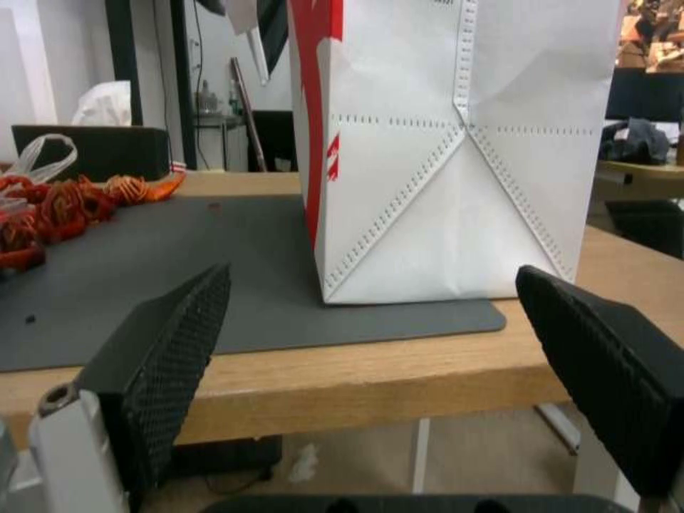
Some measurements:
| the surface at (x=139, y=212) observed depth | 47.4 cm |
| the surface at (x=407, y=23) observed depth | 20.7 cm |
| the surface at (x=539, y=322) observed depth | 11.0 cm |
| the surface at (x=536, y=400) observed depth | 19.1 cm |
